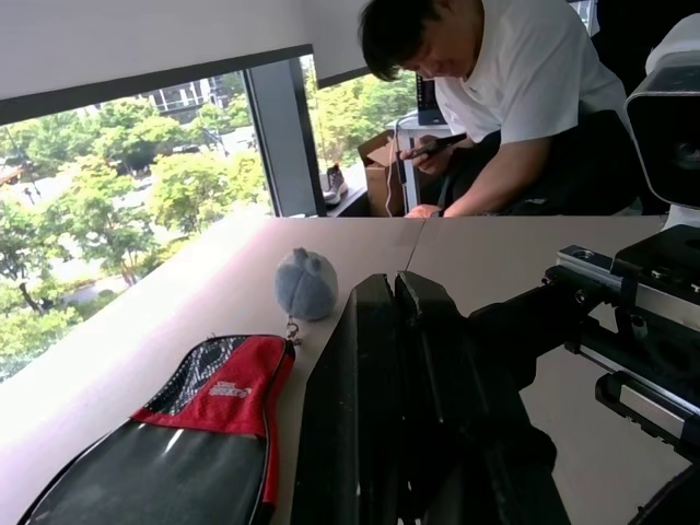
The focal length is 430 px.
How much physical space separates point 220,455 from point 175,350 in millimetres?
163

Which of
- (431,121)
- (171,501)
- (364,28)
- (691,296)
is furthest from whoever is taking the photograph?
(431,121)

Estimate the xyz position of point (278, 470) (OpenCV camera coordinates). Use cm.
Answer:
(-5.1, 14.9, 30.9)

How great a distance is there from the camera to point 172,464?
0.32 metres

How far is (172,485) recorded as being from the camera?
11.85 inches

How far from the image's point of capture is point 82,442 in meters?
0.35

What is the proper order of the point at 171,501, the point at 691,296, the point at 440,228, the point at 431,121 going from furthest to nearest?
1. the point at 431,121
2. the point at 440,228
3. the point at 171,501
4. the point at 691,296

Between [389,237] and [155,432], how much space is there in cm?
40.7

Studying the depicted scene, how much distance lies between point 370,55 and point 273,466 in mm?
781

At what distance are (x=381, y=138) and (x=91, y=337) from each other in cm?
109.7

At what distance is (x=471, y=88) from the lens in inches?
34.00

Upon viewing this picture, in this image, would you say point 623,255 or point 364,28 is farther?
point 364,28

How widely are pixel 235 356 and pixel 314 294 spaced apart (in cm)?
9.8

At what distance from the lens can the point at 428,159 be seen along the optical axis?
0.93m

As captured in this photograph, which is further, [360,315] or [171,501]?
[171,501]

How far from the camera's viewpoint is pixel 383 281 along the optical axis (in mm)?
108

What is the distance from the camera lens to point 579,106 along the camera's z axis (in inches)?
31.62

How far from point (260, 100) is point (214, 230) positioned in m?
0.69

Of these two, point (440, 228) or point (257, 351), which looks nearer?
point (257, 351)

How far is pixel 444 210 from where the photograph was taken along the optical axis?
934 mm

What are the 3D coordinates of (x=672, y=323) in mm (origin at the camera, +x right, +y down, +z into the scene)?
(80, 15, 105)

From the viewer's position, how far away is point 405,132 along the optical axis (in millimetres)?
1266

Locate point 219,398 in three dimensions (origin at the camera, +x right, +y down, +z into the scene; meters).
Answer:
(-0.109, 0.113, 0.360)
